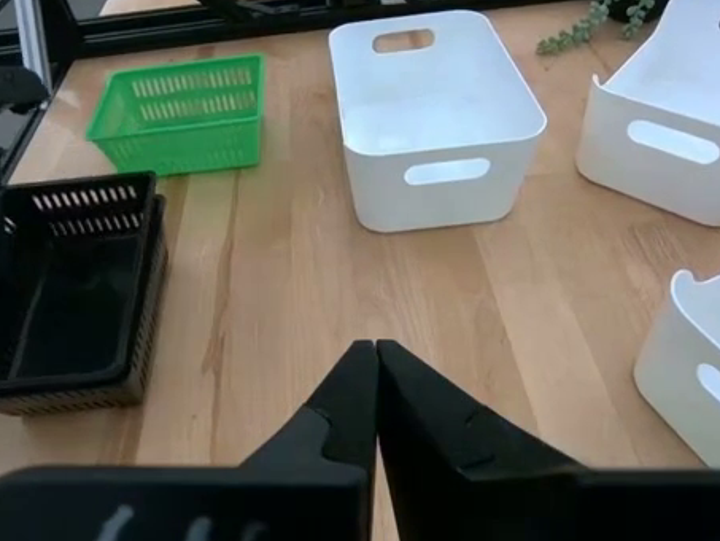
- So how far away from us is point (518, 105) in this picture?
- roughly 378 millimeters
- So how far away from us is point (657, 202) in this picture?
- roughly 392 millimeters
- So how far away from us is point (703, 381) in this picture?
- roughly 253 millimeters
